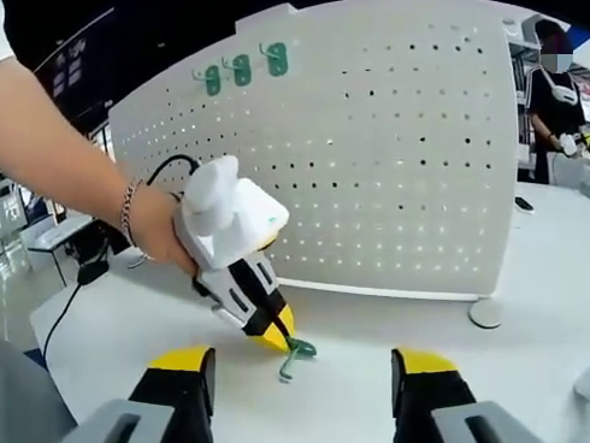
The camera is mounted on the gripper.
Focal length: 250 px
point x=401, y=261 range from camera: 29.8 cm
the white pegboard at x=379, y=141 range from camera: 25.7 cm
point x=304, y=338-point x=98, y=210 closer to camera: point x=98, y=210
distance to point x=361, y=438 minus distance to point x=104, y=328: -15.9 cm
